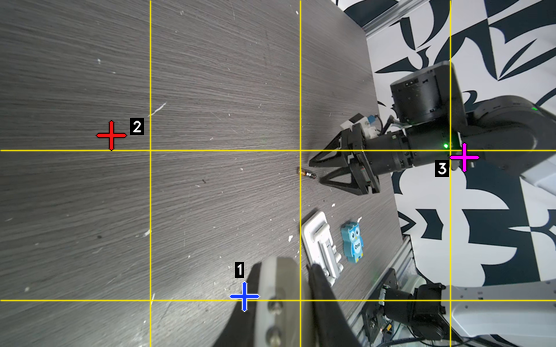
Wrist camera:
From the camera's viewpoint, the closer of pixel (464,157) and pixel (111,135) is pixel (111,135).
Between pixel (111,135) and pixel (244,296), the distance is 19.1 centimetres.
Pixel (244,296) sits 7.2 centimetres from the camera.
